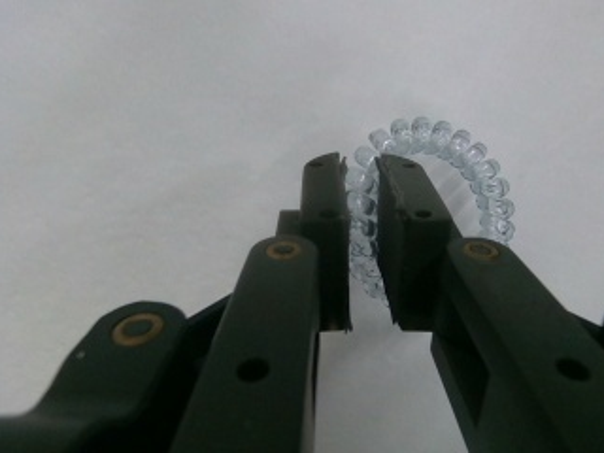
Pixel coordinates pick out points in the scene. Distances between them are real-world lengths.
A straight line from pixel column 99, row 274 to pixel column 231, row 57 would be 8 cm long.
Pixel column 144, row 153 lies at roughly 13 cm from the camera.
The distance between the lens and pixel column 291, row 333 is 6 cm.
Pixel column 472, row 100 appears at a camera distance of 13 cm.
The estimated depth of pixel column 116, row 55 from the camera is 13 cm.
